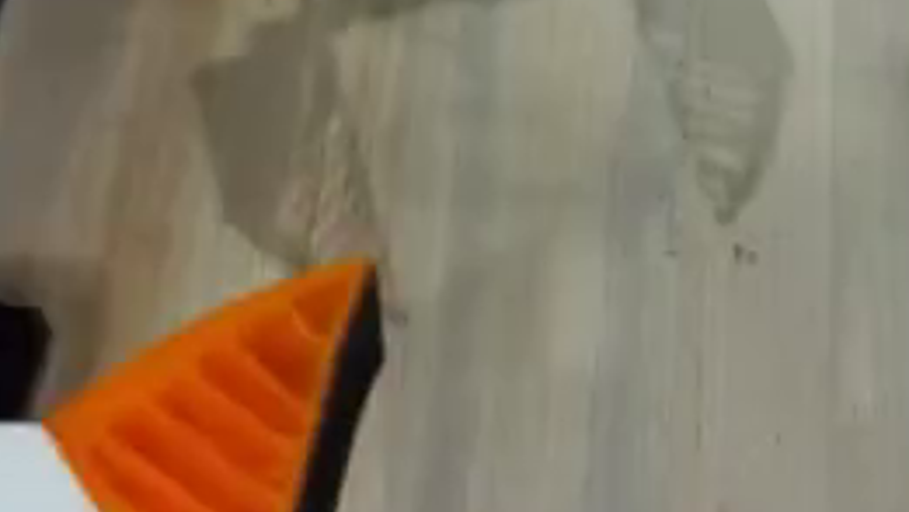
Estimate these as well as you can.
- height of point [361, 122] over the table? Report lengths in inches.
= 0.0
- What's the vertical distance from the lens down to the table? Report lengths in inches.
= 14.0
